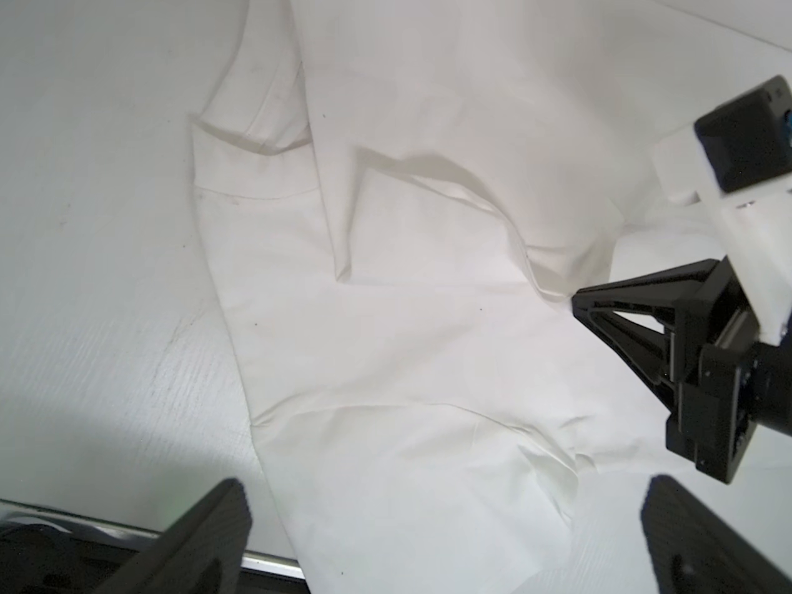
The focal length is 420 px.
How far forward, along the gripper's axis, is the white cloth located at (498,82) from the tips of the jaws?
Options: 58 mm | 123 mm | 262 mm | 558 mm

262 mm

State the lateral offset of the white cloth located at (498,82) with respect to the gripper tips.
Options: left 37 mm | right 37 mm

right 37 mm

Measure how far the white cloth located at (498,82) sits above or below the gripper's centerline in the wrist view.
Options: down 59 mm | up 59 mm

up 59 mm

